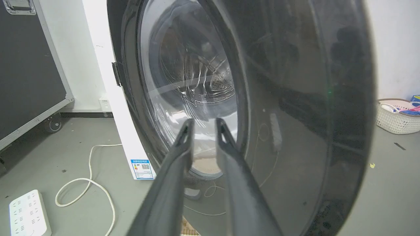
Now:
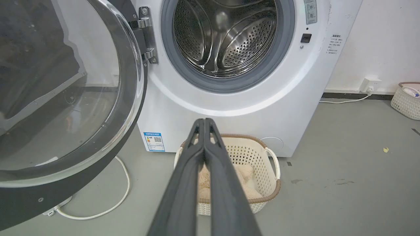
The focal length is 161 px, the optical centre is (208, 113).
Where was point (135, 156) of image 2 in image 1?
[122, 185]
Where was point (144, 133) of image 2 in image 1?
[131, 161]
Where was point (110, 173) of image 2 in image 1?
[94, 205]
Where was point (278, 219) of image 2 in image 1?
out of view
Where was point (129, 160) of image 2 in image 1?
[115, 190]
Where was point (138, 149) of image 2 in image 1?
[125, 178]
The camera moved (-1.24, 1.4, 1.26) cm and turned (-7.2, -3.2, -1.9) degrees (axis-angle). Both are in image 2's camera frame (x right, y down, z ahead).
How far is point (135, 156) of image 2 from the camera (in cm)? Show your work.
Match in image 1: (122, 185)
Lens distortion: small
Corrected for the turn = (122, 185) rotated by (7.2, 3.2, 1.9) degrees = (135, 158)
Shift in y = 158 - 156 = 2 px, too small to triangulate
Estimated depth ≈ 70.0 cm
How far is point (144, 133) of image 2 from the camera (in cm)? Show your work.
Match in image 1: (131, 161)
Lens distortion: small
Corrected for the turn = (131, 161) rotated by (7.2, 3.2, 1.9) degrees = (143, 137)
Shift in y = 137 - 133 = 4 px, too small to triangulate
Estimated depth ≈ 61.7 cm
